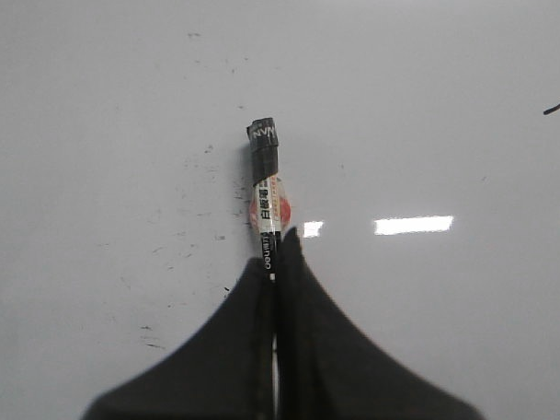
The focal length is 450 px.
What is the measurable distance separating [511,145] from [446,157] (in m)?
0.05

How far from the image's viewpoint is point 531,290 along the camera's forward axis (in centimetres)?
33.6

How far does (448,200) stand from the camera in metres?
0.34

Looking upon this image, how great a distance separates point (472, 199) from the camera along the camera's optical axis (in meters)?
0.34

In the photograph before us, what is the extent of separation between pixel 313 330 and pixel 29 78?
347 mm

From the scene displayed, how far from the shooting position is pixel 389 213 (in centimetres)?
33.9

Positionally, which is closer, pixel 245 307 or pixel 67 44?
pixel 245 307

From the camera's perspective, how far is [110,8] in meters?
0.35

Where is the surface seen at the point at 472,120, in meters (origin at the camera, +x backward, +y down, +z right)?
(-0.346, -0.069, 0.148)

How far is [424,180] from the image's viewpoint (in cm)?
34.2

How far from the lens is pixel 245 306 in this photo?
97 mm

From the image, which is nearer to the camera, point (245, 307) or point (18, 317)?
point (245, 307)

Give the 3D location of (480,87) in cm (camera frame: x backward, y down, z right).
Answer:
(-34.9, -9.5, 15.6)

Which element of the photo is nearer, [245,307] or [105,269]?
[245,307]

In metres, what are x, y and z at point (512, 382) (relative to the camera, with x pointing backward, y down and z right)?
(-0.330, 0.122, 0.165)

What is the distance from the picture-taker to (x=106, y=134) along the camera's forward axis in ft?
1.11

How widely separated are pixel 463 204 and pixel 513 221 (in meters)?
0.04

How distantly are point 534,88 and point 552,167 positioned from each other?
0.204 ft

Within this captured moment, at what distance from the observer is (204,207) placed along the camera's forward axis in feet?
1.10

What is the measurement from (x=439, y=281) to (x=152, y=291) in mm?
209

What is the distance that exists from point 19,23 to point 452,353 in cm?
41.0
